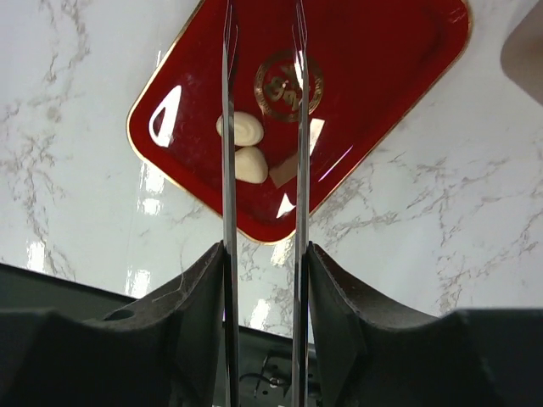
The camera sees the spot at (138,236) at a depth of 32.1 cm.
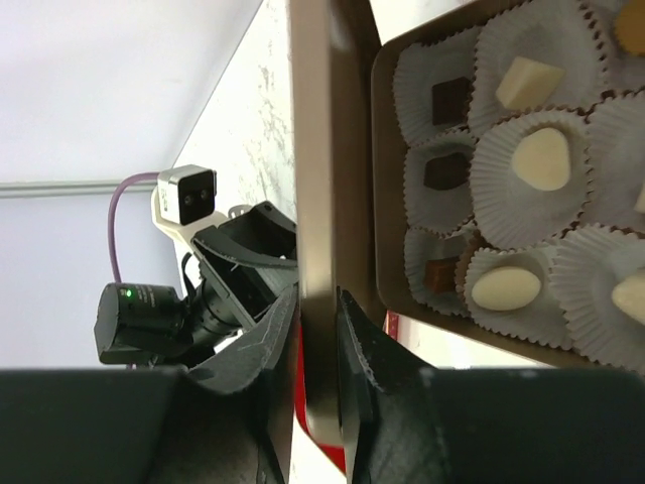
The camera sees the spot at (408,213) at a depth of 29.9 cm.
